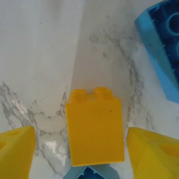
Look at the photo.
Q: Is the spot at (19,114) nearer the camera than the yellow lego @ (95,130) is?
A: no
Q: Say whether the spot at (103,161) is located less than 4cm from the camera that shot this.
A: no
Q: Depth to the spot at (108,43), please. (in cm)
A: ~11.0cm
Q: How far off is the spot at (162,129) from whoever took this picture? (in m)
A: ~0.121m
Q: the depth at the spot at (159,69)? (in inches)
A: ~4.1in
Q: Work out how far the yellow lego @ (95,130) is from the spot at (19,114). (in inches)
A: ~2.6in
